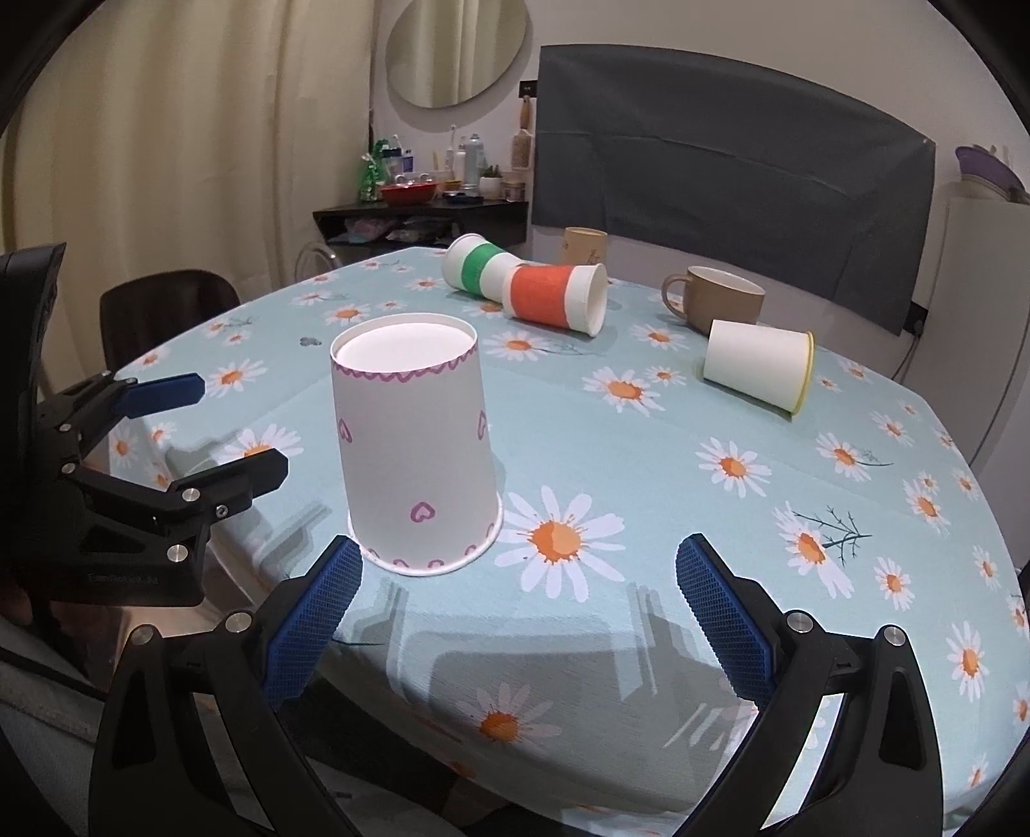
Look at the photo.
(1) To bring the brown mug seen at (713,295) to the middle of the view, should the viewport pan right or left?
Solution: right
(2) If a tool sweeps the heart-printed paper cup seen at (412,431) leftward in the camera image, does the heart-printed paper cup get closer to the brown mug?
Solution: no
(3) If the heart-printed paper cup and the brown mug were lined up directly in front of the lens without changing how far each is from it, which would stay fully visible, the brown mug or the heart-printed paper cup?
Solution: the heart-printed paper cup
